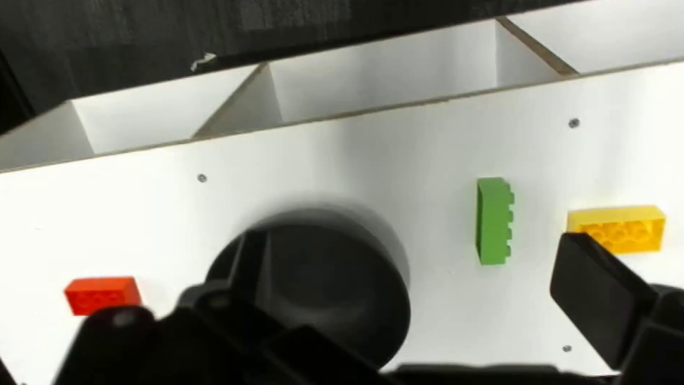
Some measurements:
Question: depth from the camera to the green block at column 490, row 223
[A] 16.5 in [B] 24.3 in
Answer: [A] 16.5 in

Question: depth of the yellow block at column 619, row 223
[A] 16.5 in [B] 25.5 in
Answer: [A] 16.5 in

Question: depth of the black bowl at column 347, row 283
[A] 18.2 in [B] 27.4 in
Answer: [A] 18.2 in

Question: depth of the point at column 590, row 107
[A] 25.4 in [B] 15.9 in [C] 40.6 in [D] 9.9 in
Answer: [B] 15.9 in

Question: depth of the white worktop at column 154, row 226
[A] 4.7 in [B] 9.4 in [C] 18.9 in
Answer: [C] 18.9 in

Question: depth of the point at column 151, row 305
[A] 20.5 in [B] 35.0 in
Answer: [A] 20.5 in

